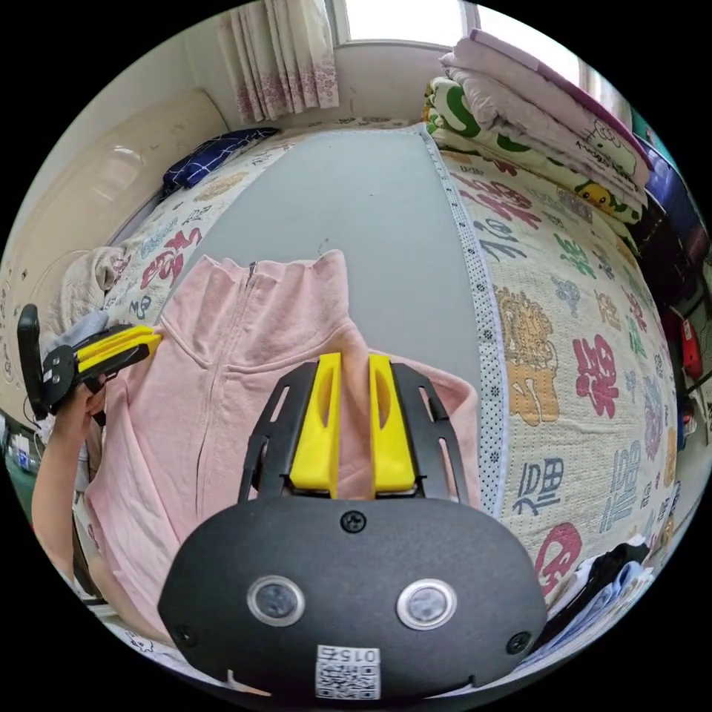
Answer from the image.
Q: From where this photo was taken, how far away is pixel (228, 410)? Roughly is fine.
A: approximately 0.25 meters
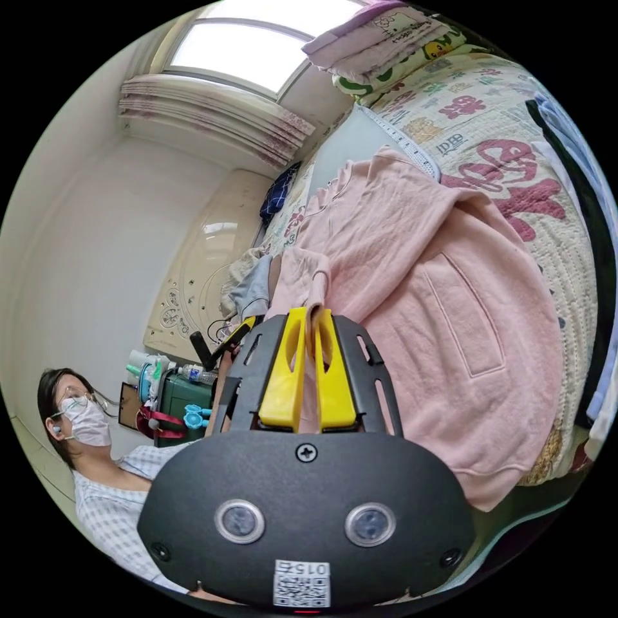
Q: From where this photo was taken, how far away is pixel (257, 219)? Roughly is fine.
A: approximately 2.22 meters
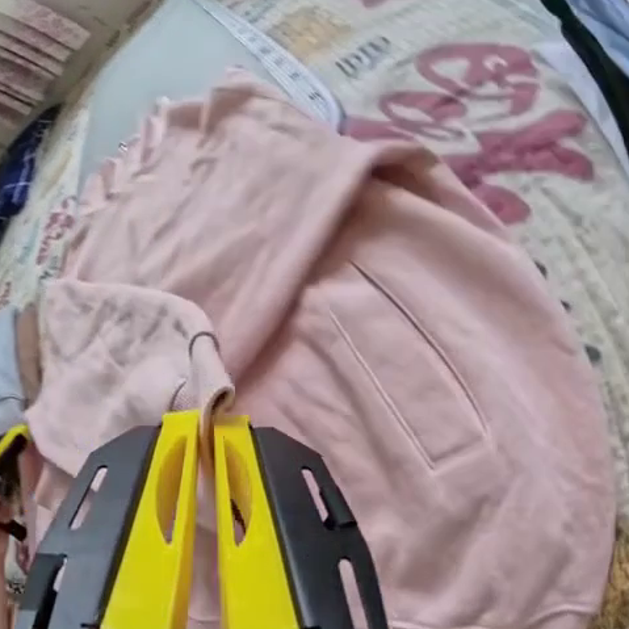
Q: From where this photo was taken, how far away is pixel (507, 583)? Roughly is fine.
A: approximately 0.21 meters
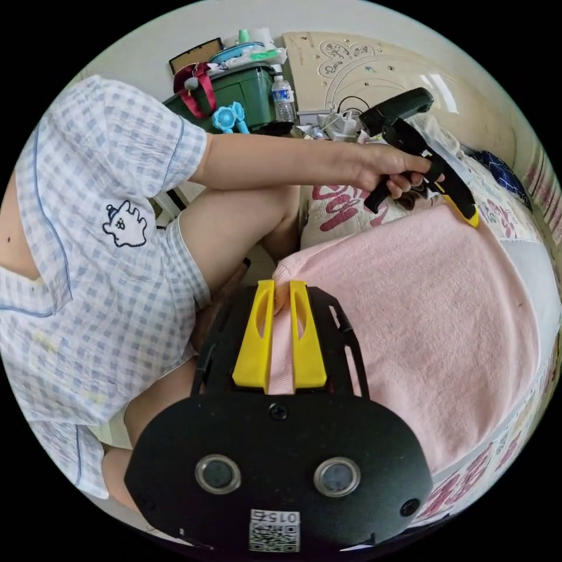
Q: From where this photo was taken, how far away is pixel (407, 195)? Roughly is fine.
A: approximately 0.37 meters
